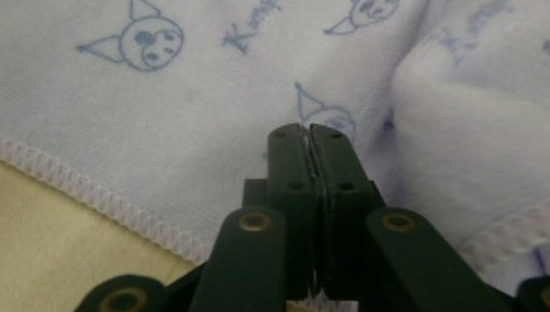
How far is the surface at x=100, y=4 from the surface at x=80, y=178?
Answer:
Looks like 73mm.
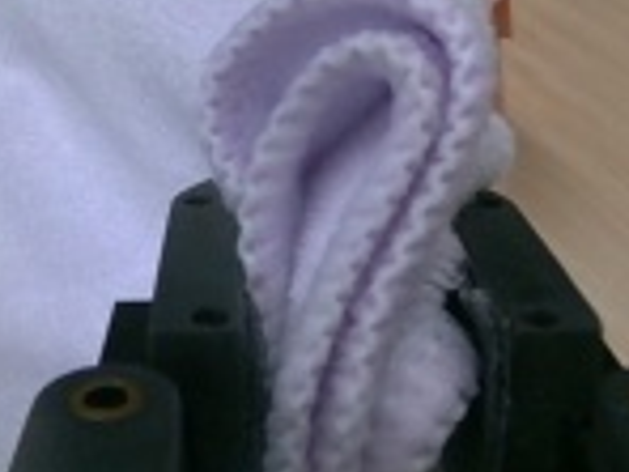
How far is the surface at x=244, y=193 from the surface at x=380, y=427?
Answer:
Looks like 26mm.
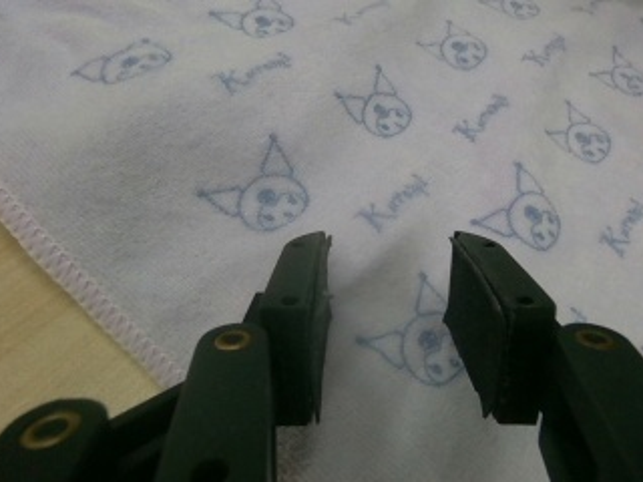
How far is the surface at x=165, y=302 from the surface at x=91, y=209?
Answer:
Looks like 32mm.
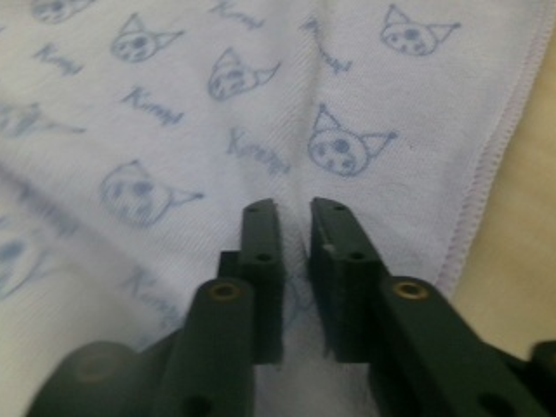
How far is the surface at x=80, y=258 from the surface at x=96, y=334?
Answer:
Looks like 30mm.
